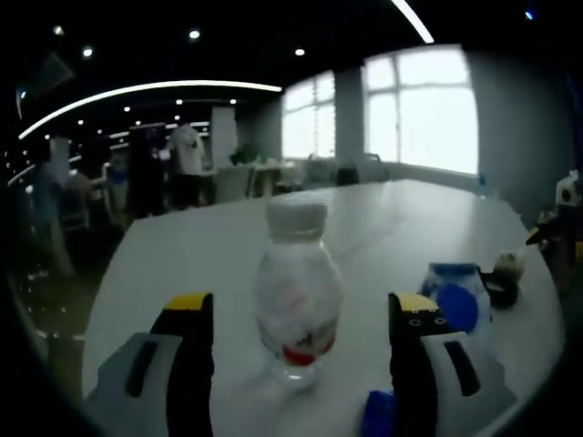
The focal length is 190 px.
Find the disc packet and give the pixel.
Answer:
(453,305)

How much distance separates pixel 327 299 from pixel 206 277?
0.916 feet

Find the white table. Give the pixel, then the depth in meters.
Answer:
(182, 264), 0.333 meters

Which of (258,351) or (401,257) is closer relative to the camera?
(258,351)

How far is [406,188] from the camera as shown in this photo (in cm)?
129.6

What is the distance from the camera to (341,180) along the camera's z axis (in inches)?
97.39

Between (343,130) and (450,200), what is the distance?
243.1 cm

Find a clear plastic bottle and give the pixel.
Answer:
(296,300)

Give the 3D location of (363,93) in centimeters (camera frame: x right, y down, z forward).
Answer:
(100.5, -187.8, 247.2)

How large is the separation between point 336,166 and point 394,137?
95.6 centimetres

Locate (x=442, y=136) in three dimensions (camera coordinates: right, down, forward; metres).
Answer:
(1.771, -0.955, 1.749)

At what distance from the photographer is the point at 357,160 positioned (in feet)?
4.715

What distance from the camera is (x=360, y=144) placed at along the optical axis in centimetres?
277.5

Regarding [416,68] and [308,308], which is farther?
[416,68]

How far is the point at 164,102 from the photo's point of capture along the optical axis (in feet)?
10.472

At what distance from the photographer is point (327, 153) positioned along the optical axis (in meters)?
3.393

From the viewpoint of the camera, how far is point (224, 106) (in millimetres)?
4675

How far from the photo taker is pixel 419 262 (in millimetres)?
334

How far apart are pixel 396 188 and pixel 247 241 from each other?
1.160 m

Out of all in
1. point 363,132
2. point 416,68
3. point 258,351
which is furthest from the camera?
point 363,132
